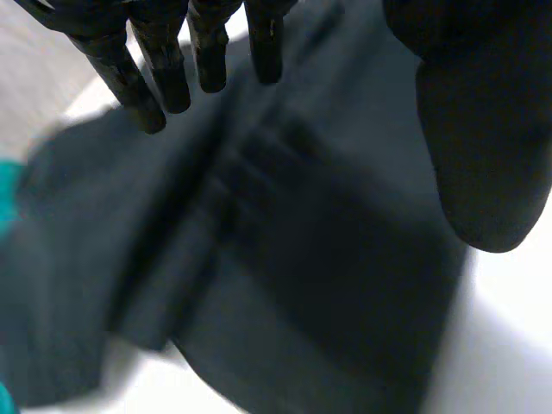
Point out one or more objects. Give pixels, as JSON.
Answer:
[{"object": "navy cloth", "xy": [302, 277]}]

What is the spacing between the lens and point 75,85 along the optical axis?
659mm

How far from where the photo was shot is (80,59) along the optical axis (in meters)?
0.648

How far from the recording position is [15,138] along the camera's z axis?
24.78 inches

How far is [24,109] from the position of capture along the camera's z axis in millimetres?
622
